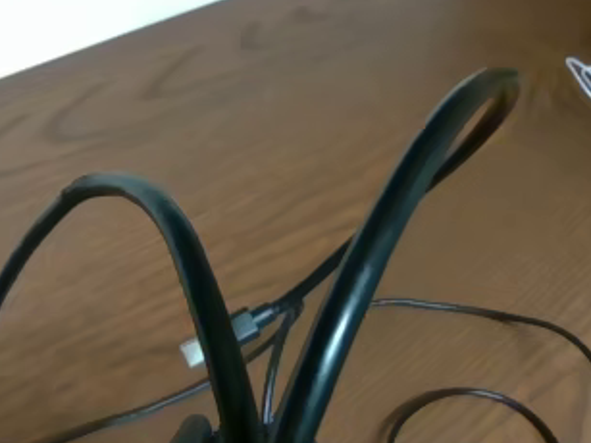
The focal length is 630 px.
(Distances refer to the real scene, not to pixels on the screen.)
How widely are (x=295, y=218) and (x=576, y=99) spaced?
35.8 centimetres

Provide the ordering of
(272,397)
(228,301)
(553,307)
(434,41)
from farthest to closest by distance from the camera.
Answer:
(434,41)
(553,307)
(228,301)
(272,397)

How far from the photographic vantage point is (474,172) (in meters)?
0.576

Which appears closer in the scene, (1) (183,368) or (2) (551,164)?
(1) (183,368)

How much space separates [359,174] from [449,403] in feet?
0.717

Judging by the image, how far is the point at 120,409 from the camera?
0.379 meters

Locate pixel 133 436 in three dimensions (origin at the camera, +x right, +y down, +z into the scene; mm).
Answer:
(-98, 130, 369)

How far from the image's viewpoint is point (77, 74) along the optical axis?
1.997 feet

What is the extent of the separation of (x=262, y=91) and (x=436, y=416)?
35.6 cm

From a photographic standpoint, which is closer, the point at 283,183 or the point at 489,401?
the point at 489,401

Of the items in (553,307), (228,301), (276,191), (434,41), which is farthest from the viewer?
(434,41)

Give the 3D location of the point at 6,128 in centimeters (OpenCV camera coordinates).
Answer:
(-26.0, -8.4, 54.3)

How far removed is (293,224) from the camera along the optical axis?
50.6cm

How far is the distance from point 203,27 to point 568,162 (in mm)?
402

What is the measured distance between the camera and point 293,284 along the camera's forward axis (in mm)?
464

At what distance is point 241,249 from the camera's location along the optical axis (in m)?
0.481

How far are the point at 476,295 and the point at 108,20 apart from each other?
455 millimetres

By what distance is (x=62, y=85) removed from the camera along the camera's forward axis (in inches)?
23.37

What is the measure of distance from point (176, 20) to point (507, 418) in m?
0.532

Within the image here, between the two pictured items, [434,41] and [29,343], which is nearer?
[29,343]

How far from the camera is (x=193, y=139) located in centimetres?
56.2

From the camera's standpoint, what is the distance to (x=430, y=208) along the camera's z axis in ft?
1.763

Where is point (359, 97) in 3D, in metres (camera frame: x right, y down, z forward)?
(0.062, -0.124, 0.636)
